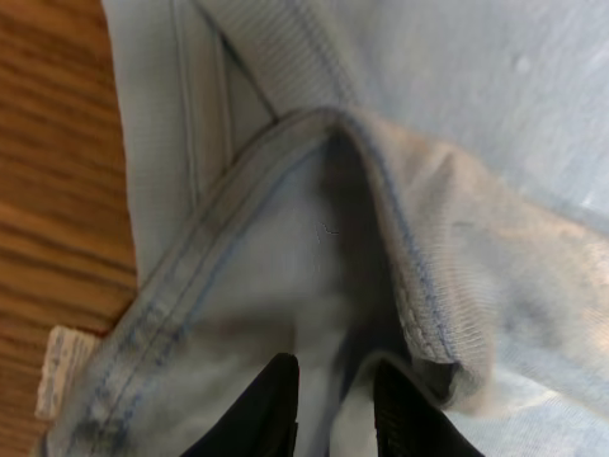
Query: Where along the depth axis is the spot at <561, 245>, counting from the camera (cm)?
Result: I'd say 9.9 cm.
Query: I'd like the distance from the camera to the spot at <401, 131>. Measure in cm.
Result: The camera is 9.5 cm from the spot at <401, 131>.
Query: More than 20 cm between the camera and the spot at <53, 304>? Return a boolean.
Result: False
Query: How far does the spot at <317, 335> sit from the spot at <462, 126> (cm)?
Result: 6.3 cm or so.
